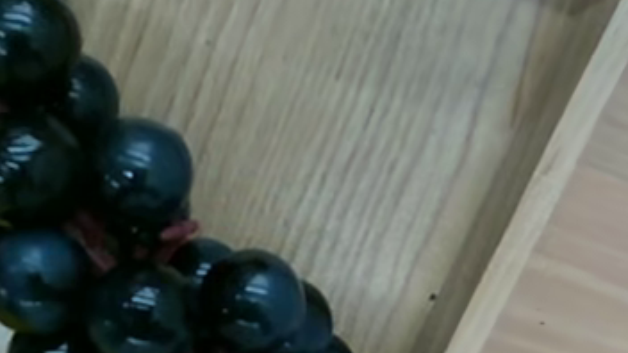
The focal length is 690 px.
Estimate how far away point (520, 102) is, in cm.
16.1
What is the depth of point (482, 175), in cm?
16.6
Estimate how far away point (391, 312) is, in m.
0.18
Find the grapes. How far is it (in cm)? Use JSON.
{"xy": [131, 311], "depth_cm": 12.4}
